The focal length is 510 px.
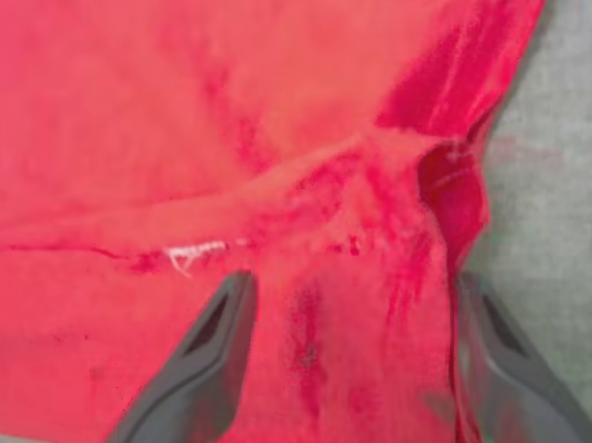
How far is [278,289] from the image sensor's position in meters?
0.137

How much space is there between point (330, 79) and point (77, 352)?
0.118m

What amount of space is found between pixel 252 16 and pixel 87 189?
0.258ft

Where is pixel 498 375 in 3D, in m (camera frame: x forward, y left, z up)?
(0.076, -0.032, -0.024)

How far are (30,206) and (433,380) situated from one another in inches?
5.97

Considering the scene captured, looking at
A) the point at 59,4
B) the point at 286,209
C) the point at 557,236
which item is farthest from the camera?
the point at 59,4

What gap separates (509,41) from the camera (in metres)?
0.126

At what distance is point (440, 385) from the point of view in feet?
0.378

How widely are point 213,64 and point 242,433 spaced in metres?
0.111

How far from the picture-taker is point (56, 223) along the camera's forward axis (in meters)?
0.180

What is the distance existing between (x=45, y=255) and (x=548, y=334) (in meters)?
0.156

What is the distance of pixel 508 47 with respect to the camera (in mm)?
126

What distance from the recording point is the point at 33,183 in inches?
7.44

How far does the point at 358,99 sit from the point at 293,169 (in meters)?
0.026

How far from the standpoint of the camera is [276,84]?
6.03 inches

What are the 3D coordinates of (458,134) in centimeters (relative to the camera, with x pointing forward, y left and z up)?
(12.6, -4.1, 2.2)

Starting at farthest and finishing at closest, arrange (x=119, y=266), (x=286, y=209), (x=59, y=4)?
1. (x=59, y=4)
2. (x=119, y=266)
3. (x=286, y=209)

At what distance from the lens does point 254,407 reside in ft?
0.459

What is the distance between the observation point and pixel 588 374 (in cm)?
11.0

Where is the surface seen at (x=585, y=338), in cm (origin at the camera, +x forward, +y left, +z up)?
(11.2, -6.9, -2.8)

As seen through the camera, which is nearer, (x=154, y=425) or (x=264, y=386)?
(x=154, y=425)

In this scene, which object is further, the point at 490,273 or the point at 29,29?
the point at 29,29

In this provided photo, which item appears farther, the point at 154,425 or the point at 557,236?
the point at 557,236
